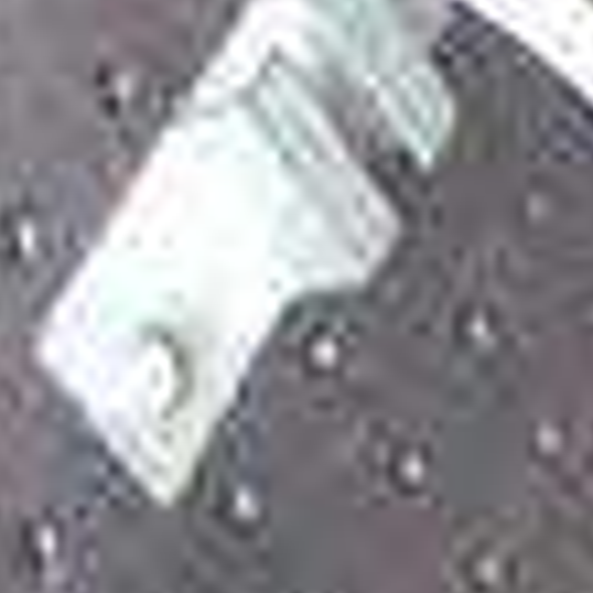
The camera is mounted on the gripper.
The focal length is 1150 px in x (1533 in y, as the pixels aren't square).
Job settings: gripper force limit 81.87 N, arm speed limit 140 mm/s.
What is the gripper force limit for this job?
The gripper force limit is 81.87 N.
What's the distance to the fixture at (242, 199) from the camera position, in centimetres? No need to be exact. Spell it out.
nineteen centimetres
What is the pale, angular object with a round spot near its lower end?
A bracket-like fixture
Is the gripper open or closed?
Can't tell from this view
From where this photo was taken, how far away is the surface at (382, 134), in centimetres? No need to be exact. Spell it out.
nineteen centimetres
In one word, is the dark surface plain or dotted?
Dotted
